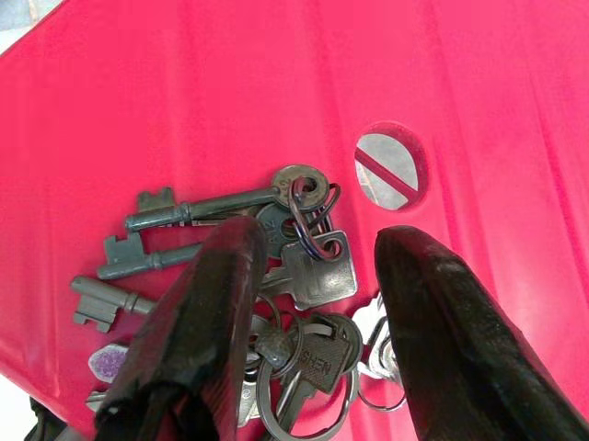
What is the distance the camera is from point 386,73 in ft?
0.48

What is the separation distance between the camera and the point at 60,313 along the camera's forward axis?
0.12 m

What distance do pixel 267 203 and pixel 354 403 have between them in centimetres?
7.4

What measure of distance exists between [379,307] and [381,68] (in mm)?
92

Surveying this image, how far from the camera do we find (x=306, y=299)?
12.0 centimetres

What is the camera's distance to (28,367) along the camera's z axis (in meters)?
0.12

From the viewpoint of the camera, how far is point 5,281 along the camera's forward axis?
0.385ft

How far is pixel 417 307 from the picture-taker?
0.07m

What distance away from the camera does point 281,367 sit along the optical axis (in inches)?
4.30

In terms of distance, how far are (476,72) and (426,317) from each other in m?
0.12

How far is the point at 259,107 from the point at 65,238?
0.266 ft

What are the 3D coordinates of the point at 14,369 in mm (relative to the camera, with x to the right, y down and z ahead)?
(-87, 47, 115)

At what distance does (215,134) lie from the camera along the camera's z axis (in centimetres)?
13.4

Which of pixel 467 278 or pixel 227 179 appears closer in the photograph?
pixel 467 278

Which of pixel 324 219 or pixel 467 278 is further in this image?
pixel 324 219

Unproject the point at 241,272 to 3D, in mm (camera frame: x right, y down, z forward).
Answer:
(-10, 10, 70)
